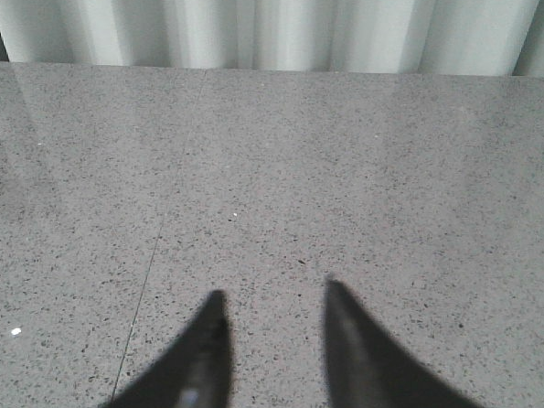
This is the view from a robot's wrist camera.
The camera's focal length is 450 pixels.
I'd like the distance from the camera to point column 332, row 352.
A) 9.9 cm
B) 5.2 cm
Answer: A)
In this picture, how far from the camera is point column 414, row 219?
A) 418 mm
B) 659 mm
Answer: A)
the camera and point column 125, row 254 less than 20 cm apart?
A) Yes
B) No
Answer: B)
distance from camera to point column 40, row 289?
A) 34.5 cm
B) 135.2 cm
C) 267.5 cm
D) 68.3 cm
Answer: A)
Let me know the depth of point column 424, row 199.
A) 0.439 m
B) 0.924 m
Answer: A)
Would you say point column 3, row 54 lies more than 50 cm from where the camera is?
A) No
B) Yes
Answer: B)
